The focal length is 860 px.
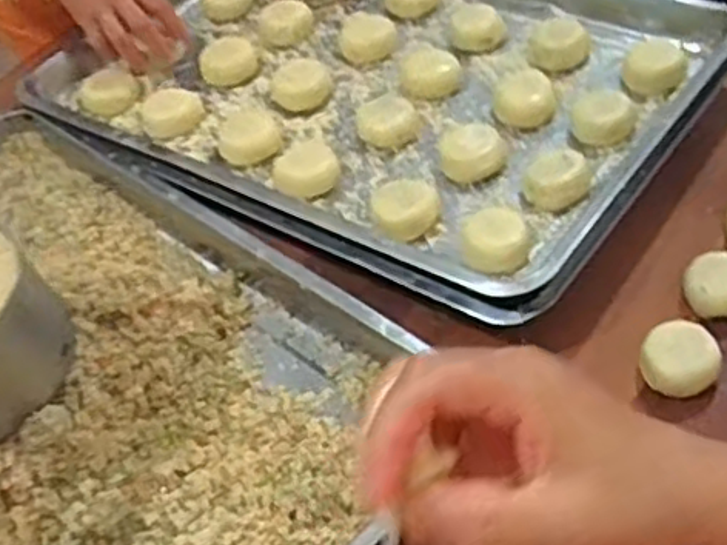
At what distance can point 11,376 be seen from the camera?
535 mm

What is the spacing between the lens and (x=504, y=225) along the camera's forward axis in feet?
2.130

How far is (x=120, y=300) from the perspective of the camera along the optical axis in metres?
0.616

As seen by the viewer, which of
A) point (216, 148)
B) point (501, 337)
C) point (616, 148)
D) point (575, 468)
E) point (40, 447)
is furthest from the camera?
point (216, 148)

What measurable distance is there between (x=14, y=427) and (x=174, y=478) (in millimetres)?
107

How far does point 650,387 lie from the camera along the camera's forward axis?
23.17 inches

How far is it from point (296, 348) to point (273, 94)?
291mm

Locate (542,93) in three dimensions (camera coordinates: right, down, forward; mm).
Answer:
(156, -154, 752)

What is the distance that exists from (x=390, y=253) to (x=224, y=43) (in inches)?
14.33

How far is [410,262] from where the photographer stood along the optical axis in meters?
0.629

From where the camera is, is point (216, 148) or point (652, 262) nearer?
point (652, 262)

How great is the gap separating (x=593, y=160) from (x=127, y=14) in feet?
1.545

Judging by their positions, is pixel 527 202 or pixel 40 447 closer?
pixel 40 447

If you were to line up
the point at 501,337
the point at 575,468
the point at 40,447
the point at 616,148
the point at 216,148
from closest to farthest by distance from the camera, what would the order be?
the point at 575,468, the point at 40,447, the point at 501,337, the point at 616,148, the point at 216,148

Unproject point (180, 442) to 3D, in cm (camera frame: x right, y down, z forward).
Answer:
(-12.8, 12.1, 61.3)

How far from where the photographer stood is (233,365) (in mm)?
675

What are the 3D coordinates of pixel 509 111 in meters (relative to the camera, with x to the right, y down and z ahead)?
(0.128, -0.139, 0.758)

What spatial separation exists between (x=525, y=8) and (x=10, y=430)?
2.046 ft

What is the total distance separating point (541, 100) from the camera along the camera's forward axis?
2.446 ft

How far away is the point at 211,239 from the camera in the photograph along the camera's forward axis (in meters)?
0.745

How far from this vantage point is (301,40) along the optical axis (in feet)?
2.956

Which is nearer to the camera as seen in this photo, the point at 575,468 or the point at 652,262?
the point at 575,468

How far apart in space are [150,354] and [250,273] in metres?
0.128
